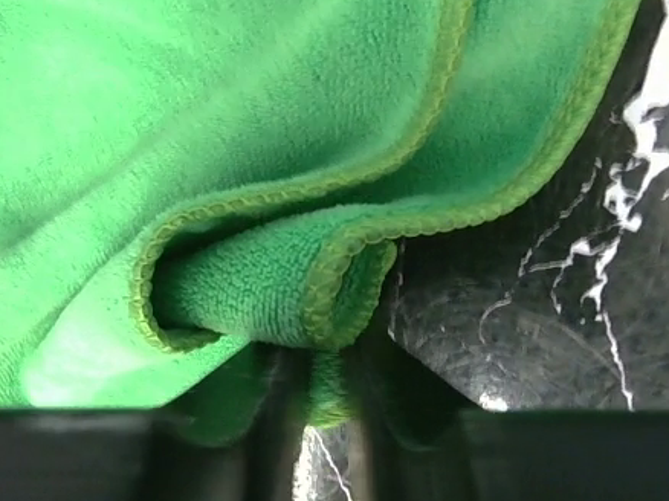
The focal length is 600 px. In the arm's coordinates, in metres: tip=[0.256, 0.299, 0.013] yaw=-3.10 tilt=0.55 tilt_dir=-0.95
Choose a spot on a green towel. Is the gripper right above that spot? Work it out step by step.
Green towel: pixel (226, 75)
Going straight down, the gripper lands at: (325, 305)
Offset right in the picture ≈ -0.019 m
Offset up in the picture ≈ 0.057 m
Picture right, in the arm's axes = (cos(yaw), sin(yaw)) = (cos(-3.10), sin(-3.10)) = (-0.999, -0.042)
Picture up, in the arm's axes = (-sin(yaw), cos(yaw)) = (0.042, -0.999)
Move = offset right * picture right + offset up * picture up = -0.019 * (-0.999, -0.042) + 0.057 * (0.042, -0.999) = (0.021, -0.056) m
Target = tip + move = (0.256, 0.299) + (0.021, -0.056) = (0.277, 0.243) m
Distance to move = sqrt(0.021^2 + (-0.056)^2) = 0.060 m
Lined up (within 0.02 m)? 0.060 >= 0.02, so no
